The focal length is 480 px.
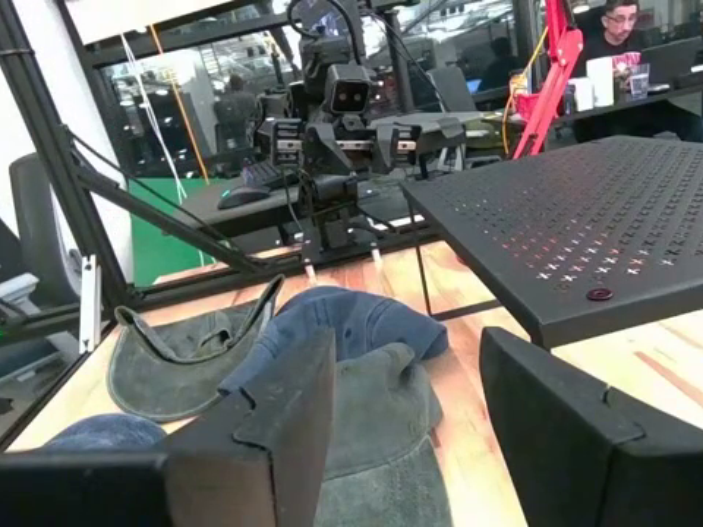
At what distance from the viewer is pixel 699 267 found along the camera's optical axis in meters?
0.182

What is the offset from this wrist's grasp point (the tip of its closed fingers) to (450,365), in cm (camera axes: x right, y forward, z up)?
(7.7, 32.5, -7.5)

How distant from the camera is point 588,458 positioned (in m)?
0.063

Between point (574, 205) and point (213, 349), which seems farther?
point (213, 349)

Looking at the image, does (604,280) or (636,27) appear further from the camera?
(636,27)

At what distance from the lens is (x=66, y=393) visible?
562 mm

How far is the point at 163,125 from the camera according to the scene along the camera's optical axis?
4214 mm

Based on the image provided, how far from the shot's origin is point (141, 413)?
0.453 meters

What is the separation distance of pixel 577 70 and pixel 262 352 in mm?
2540

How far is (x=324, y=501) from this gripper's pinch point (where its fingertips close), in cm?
19.4

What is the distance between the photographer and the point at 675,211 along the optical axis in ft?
0.796

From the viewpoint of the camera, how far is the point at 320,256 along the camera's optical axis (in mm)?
768

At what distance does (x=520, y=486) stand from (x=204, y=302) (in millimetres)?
714

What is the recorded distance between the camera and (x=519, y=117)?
2555 mm

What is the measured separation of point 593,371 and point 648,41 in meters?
2.692

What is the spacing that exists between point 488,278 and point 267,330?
0.943ft

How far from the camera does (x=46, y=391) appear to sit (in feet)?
1.896

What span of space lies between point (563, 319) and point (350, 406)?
164 mm

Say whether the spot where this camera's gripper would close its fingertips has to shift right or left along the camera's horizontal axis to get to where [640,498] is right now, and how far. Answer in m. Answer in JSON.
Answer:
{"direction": "right", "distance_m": 0.018}

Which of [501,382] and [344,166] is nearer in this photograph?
[501,382]

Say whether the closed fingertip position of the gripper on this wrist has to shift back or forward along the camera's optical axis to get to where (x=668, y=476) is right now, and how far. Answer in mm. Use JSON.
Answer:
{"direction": "back", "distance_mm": 60}

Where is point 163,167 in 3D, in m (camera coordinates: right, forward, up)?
(-1.714, 4.392, 0.877)

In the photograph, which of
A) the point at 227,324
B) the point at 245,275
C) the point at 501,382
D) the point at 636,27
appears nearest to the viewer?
the point at 501,382

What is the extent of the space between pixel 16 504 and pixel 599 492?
64mm

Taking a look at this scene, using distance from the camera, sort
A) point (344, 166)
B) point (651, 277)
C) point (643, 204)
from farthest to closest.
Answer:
1. point (344, 166)
2. point (643, 204)
3. point (651, 277)

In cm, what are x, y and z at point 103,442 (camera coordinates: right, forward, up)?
(-19.2, 37.1, -13.9)

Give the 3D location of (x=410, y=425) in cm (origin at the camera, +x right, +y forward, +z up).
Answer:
(3.9, 31.1, -10.7)
